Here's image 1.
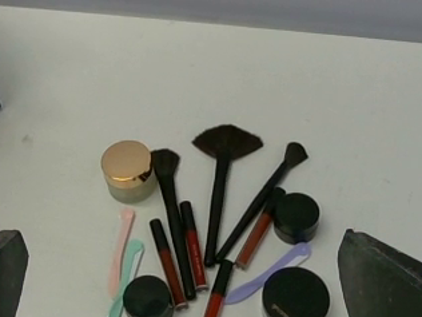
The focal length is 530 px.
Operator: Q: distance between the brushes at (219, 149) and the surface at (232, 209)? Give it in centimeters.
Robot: 8.3 cm.
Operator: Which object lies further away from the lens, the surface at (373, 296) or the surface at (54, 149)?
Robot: The surface at (54, 149).
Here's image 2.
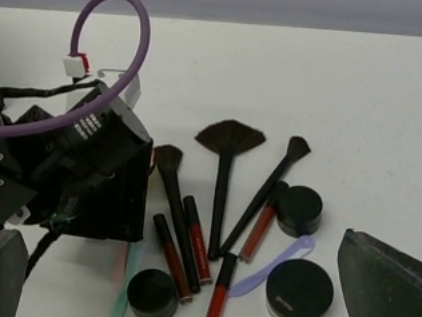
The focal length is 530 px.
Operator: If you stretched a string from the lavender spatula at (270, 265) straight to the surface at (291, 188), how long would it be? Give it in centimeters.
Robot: 8.3 cm.
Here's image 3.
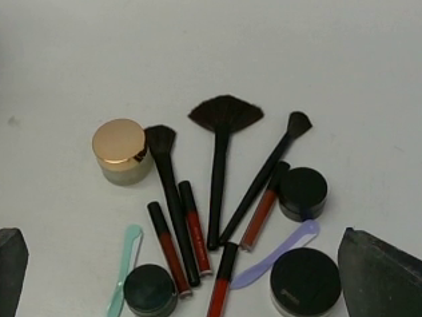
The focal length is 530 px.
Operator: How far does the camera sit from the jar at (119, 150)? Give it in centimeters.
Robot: 52.8 cm.
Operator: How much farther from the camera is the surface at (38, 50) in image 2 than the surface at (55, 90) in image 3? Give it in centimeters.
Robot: 12.8 cm.
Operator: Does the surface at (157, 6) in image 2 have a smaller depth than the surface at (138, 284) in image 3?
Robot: Nope.
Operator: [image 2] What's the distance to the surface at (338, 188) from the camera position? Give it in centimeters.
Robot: 58.7 cm.
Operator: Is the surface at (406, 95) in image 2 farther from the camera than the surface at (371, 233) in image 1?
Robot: Yep.
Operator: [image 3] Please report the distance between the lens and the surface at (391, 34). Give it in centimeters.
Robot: 65.0 cm.
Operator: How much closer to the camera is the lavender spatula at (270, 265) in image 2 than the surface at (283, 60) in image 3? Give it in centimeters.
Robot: 10.9 cm.
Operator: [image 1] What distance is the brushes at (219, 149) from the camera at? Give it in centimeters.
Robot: 62.7 cm.
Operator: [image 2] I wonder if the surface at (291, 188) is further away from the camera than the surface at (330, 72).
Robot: Nope.
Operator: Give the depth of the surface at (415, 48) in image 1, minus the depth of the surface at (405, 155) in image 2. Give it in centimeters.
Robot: 11.3 cm.
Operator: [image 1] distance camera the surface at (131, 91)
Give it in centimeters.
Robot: 69.8 cm.
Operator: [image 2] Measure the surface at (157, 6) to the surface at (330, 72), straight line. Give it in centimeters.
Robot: 30.3 cm.
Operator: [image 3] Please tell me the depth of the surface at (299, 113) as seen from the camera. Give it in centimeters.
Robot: 58.5 cm.
